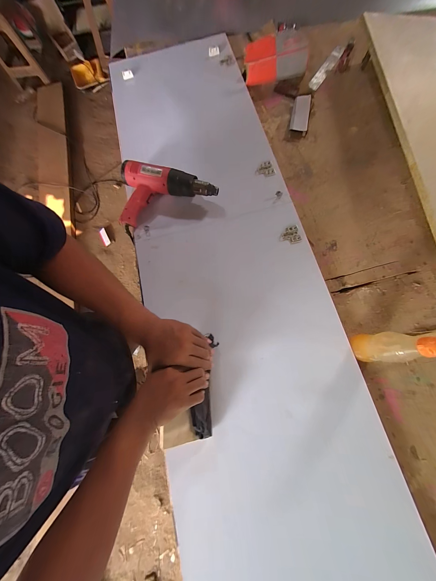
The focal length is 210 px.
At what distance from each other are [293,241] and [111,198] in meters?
1.746

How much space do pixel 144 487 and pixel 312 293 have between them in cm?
144.1

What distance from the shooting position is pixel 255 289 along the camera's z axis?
583 millimetres

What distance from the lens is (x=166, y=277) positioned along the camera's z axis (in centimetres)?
59.2

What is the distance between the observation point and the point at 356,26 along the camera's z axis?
0.766 m

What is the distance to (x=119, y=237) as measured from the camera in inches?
66.69

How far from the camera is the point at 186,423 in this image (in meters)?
0.429

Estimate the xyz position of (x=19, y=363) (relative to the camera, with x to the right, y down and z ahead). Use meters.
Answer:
(-0.198, 0.073, 0.211)

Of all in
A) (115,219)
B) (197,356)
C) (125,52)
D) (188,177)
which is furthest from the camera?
(115,219)

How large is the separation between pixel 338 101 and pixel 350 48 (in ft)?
0.821

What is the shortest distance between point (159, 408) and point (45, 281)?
0.929 feet

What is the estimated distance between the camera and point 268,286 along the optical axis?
0.576 m

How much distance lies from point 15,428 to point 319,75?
1213mm

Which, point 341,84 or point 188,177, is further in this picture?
point 341,84

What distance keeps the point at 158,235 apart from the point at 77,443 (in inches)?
19.11

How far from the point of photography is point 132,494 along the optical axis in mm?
1205

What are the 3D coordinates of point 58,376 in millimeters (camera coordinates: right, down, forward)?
(-200, 107, 264)

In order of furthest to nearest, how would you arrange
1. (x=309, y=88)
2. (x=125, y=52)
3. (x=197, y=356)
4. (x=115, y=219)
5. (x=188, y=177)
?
(x=115, y=219) → (x=125, y=52) → (x=309, y=88) → (x=188, y=177) → (x=197, y=356)

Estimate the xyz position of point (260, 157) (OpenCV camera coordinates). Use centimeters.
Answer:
(13.3, -41.0, 65.1)

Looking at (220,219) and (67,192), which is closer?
(220,219)

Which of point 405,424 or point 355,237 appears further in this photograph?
point 355,237

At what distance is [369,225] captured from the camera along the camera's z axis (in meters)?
0.595

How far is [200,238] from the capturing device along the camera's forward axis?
59.8cm
